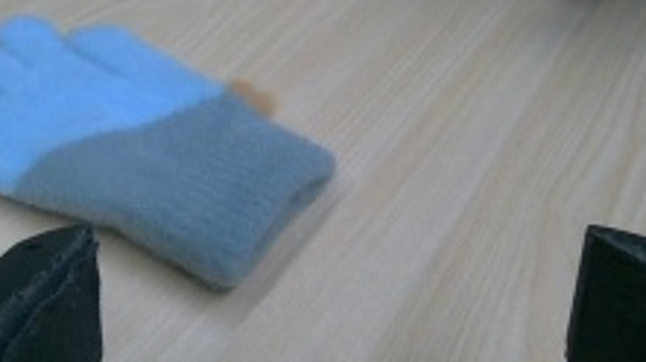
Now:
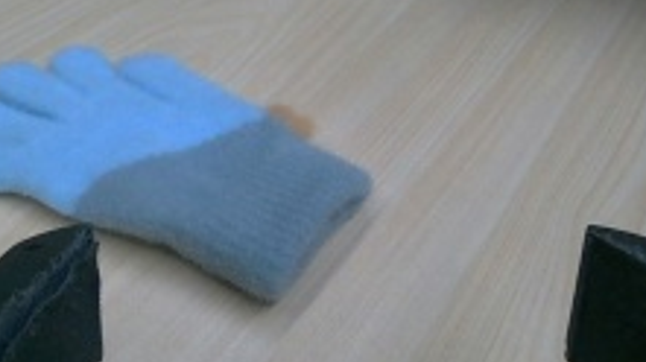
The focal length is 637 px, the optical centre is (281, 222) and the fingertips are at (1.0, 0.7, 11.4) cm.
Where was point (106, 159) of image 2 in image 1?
[52, 135]
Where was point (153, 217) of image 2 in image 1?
[101, 198]
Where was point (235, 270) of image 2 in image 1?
[188, 254]
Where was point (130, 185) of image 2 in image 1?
[76, 163]
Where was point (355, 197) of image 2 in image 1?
[317, 178]
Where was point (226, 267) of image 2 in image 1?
[179, 251]
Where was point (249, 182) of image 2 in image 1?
[205, 161]
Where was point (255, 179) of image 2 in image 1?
[211, 158]
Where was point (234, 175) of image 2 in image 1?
[188, 154]
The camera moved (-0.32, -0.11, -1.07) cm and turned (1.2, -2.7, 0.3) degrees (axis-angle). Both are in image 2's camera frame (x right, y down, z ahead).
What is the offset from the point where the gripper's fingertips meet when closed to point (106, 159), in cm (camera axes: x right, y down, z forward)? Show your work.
Match in image 1: (52, 135)
Lens distortion: small
With the camera's turn undone = (52, 135) rotated by (-1.2, 2.7, -0.3) degrees = (85, 151)
Disparity in x = 85 - 106 = -21 px
Pixels from centre = 85 - 281 = -196 px
Depth = (focal length · move right - pixels from centre · move ahead) / disparity = (637 · (-0.32) - (-196) · (-1.07)) / (-21) = (-203.84 - 209.72) / (-21) = -413.56 / (-21) = 19.7 cm
Right of the camera = (x - centre x) · depth / focal length = (106 - 281) · 19.7 / 637 = -5.4 cm
Down from the camera = (y - centre y) · depth / focal length = (159 - 222) · 19.7 / 637 = -1.9 cm
From the fingertips = (right, down, depth) - fingertips = (-5.4, -1.9, 19.7) - (1.0, 0.7, 11.4) = (-6.4, -2.6, 8.3) cm
Between the fingers? no
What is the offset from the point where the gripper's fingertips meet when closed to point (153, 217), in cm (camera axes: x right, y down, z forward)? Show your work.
Match in image 1: (101, 198)
Lens distortion: small
With the camera's turn undone = (101, 198) rotated by (-1.2, 2.7, -0.3) degrees = (133, 212)
Disparity in x = 133 - 153 = -20 px
Pixels from centre = 133 - 281 = -148 px
Depth = (focal length · move right - pixels from centre · move ahead) / disparity = (637 · (-0.32) - (-148) · (-1.07)) / (-20) = (-203.84 - 158.36) / (-20) = -362.2 / (-20) = 18.1 cm
Right of the camera = (x - centre x) · depth / focal length = (153 - 281) · 18.1 / 637 = -3.6 cm
Down from the camera = (y - centre y) · depth / focal length = (217 - 222) · 18.1 / 637 = -0.1 cm
From the fingertips = (right, down, depth) - fingertips = (-3.6, -0.1, 18.1) - (1.0, 0.7, 11.4) = (-4.6, -0.8, 6.7) cm
Between the fingers? no
